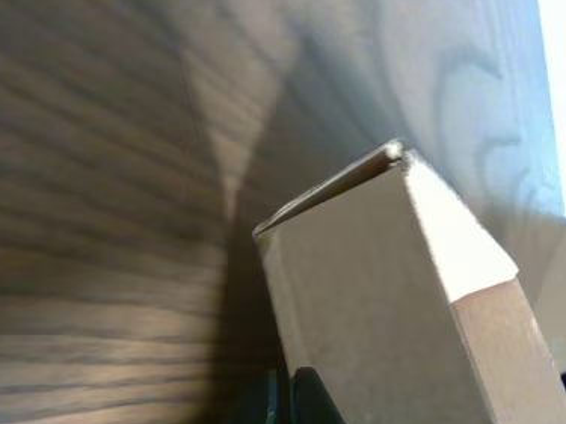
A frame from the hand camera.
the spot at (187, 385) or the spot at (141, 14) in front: The spot at (141, 14).
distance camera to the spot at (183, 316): 12.1 centimeters.
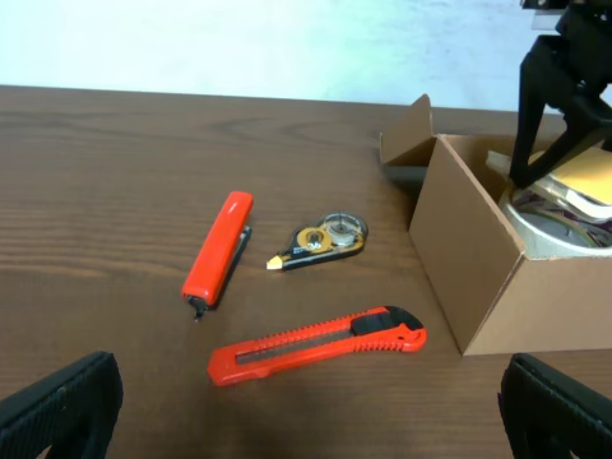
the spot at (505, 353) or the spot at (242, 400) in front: The spot at (242, 400).
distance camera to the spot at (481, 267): 25.9 centimeters.
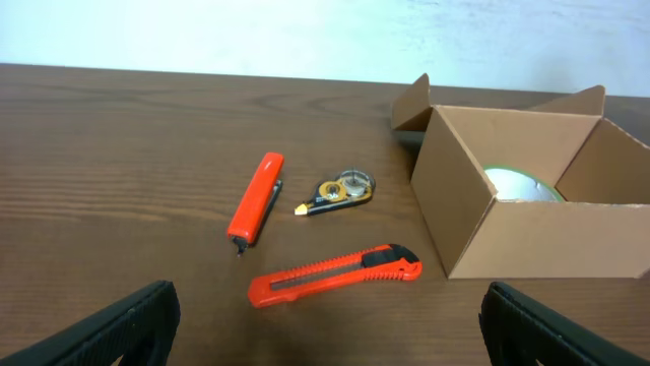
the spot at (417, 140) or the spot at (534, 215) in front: The spot at (534, 215).
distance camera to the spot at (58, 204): 31.0 centimeters.
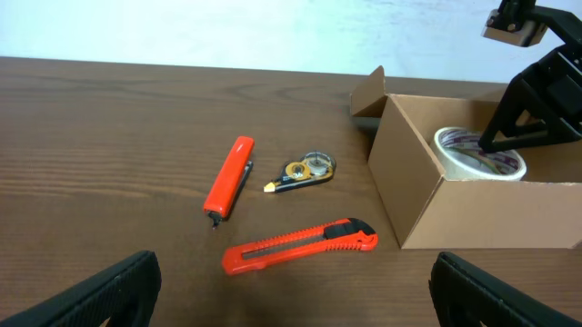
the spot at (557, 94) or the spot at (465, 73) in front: The spot at (557, 94).
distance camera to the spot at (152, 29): 52.6 centimeters.
